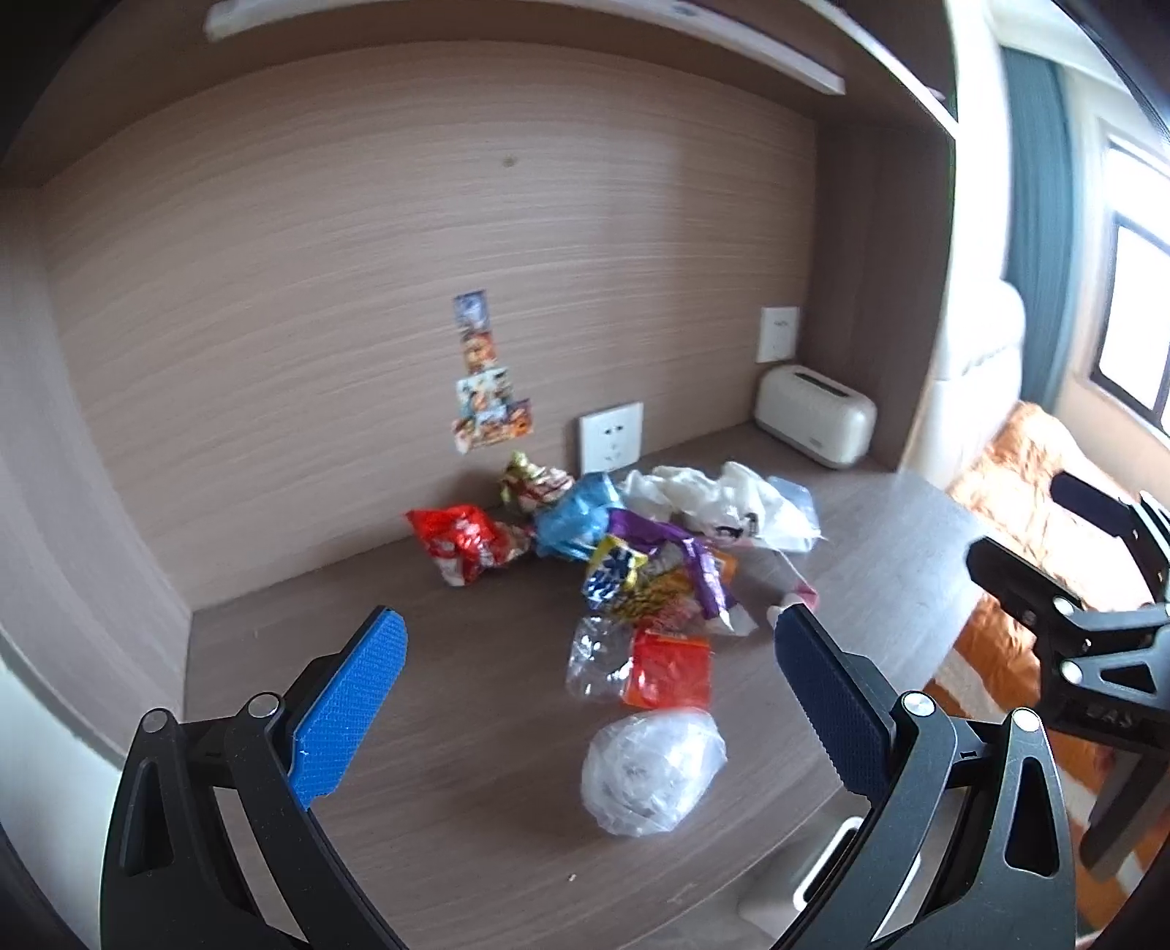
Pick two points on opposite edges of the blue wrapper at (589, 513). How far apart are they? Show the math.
True size ~ 8.2 cm
Edge pixels: (540, 554), (616, 491)
Size in the image = sqrt((616 - 540)**2 + (554 - 491)**2) = 99 px
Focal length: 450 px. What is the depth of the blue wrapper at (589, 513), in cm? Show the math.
Depth = focal length * true size / size in the image = 450 * 8.2 / 99 = 37.3 cm
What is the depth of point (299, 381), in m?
0.29
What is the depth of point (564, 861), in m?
0.17
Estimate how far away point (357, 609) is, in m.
0.32
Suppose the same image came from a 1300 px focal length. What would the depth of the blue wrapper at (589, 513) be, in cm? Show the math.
Depth = focal length * true size / size in the image = 1300 * 8.2 / 99 = 107.7 cm
